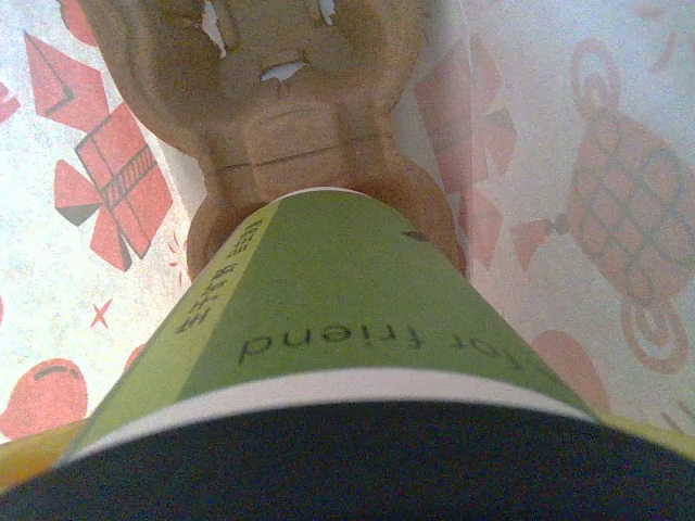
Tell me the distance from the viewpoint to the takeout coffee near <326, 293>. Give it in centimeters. 6.7 cm
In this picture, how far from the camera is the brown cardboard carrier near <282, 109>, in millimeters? 165 mm
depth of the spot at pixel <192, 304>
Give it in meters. 0.073 m
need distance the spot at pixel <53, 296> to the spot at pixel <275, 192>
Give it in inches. 5.0 in
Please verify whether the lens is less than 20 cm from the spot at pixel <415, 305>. Yes
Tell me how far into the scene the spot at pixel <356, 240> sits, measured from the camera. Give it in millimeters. 87 mm
